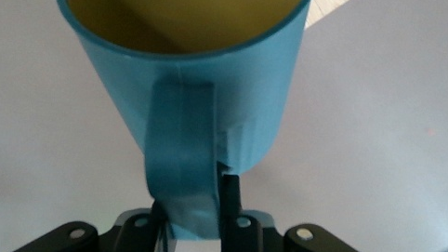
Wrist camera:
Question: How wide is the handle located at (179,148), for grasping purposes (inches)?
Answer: 0.7 in.

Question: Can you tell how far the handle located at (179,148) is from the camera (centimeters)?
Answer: 8.8 cm.

